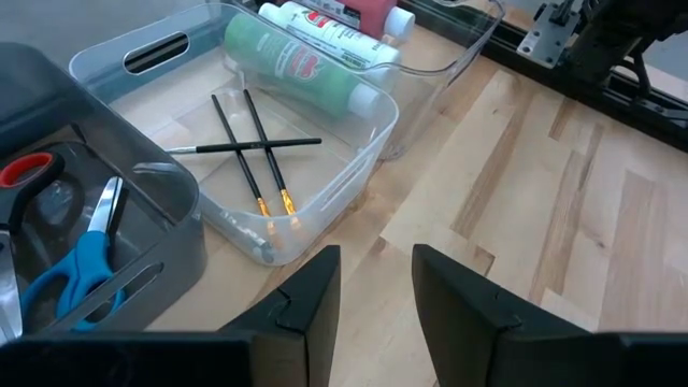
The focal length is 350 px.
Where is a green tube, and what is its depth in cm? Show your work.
Pixel: (269, 53)
Endpoints: (287, 93), (312, 49)
Span in pixels = √((312 − 287)² + (93 − 49)²) = 51 px
Actual span ≈ 4.8 cm
Depth = focal length × actual span / span in pixels = 350 × 4.8 / 51 = 32.9 cm
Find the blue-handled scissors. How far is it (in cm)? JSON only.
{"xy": [82, 267], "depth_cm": 21.2}
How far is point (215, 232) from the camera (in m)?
0.264
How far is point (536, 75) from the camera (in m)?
0.442
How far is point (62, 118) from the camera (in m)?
0.286
